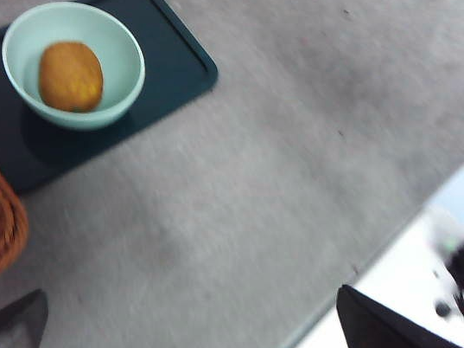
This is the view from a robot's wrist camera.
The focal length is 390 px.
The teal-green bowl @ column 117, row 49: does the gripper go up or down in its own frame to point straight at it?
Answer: It's up.
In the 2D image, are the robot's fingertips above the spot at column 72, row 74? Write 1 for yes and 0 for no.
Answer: 0.
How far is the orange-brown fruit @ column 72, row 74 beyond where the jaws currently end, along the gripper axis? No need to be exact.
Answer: The orange-brown fruit @ column 72, row 74: 27 cm.
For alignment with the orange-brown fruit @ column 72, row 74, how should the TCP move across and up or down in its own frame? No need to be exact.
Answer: Shift 11 cm left and 6 cm up.
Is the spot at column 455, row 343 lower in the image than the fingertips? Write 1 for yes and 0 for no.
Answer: 1.
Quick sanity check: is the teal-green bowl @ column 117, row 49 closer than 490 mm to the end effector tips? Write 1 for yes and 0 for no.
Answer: 1
